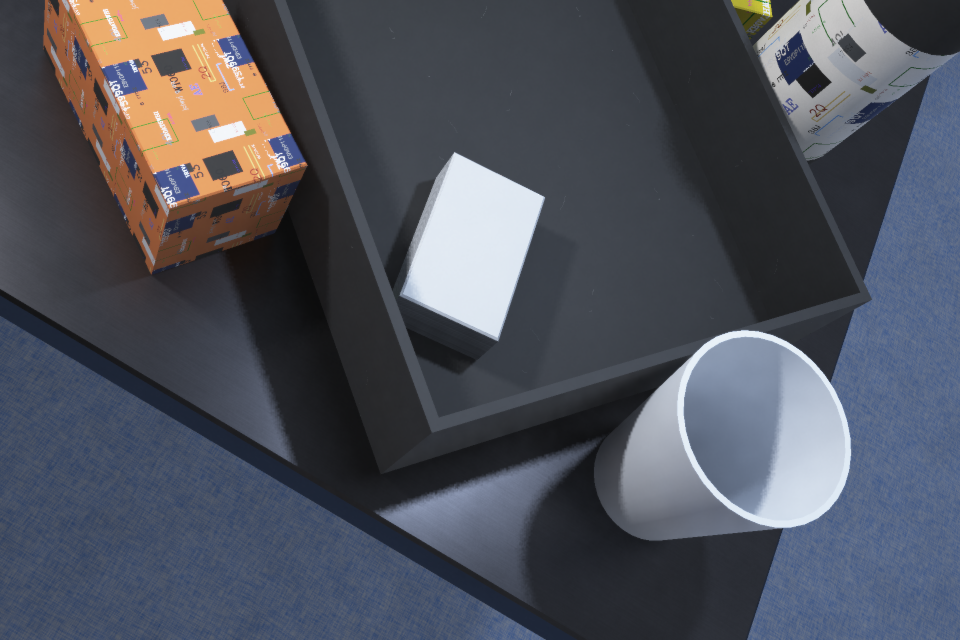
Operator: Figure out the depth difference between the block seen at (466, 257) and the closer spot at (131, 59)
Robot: about 2.8 inches
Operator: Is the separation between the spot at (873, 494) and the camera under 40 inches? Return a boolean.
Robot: false
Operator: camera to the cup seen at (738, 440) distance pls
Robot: about 22.1 inches
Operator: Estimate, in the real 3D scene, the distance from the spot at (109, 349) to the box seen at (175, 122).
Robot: about 4.3 inches
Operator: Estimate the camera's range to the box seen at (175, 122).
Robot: about 18.7 inches
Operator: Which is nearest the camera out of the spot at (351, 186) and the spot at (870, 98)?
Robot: the spot at (351, 186)
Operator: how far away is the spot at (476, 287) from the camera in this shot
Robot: about 21.5 inches
